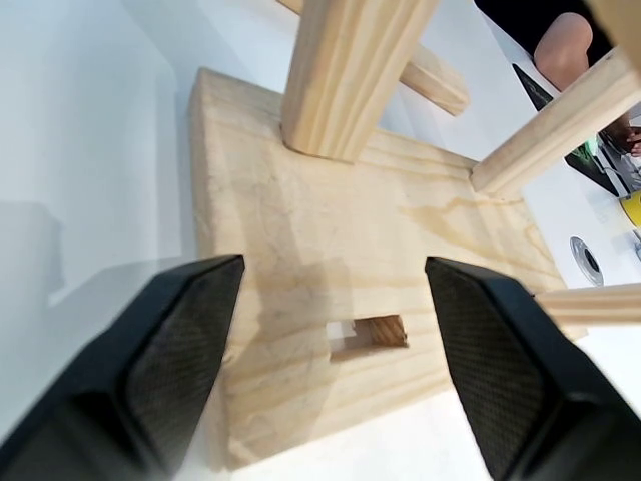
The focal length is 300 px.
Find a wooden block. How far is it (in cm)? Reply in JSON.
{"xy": [606, 92], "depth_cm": 16.4}
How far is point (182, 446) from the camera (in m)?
0.068
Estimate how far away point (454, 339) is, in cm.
8.3
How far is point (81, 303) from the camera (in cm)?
10.2
